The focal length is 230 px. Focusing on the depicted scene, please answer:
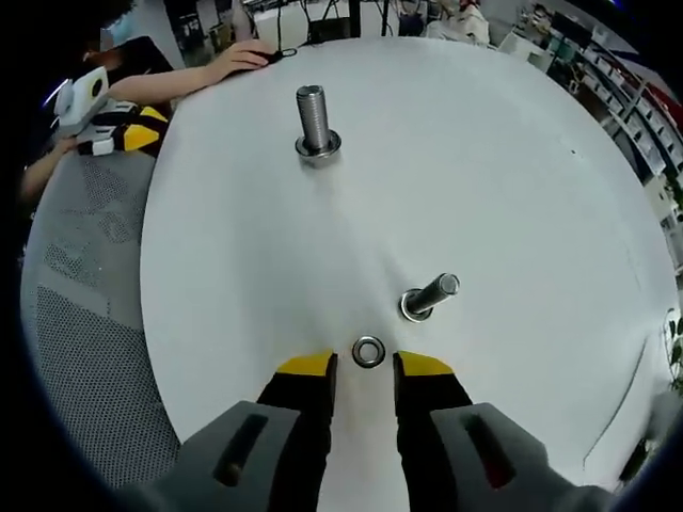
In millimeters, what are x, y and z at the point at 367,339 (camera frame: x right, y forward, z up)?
(8, 129, -51)

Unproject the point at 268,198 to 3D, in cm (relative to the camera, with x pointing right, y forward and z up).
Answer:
(-6.8, 16.7, 4.5)

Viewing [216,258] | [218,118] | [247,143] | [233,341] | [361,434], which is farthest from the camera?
[218,118]

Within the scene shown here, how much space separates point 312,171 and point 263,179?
0.044 metres

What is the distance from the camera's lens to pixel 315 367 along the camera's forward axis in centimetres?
9.3

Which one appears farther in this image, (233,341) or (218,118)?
(218,118)

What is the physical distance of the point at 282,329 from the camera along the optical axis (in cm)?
13.2

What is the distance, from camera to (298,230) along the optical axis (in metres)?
0.156

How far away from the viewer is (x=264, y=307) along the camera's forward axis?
0.137 metres

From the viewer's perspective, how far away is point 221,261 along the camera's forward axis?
0.149 m

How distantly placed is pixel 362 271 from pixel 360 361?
0.185 ft

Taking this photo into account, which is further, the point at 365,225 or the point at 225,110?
the point at 225,110

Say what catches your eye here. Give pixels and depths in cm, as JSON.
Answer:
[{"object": "white round table", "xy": [512, 171], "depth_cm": 17.8}, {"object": "small threaded stud", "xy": [430, 296], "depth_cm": 9.1}, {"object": "washer", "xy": [368, 351], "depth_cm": 12.6}, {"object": "larger stud", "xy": [316, 124], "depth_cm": 14.2}]

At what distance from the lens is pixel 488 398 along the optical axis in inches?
4.31

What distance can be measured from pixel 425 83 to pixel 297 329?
33.9cm

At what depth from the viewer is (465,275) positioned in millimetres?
142

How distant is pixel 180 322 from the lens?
0.131 m
